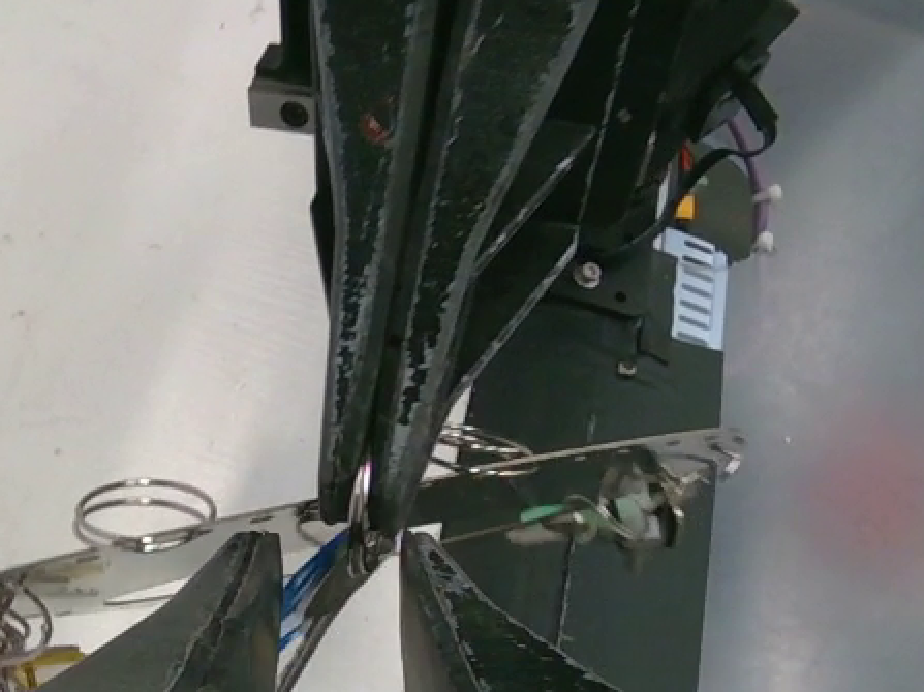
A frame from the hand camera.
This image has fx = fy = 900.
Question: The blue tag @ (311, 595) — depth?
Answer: The blue tag @ (311, 595) sits about 14.6 centimetres away.

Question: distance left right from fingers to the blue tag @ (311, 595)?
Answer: 0.4 centimetres left, roughly.

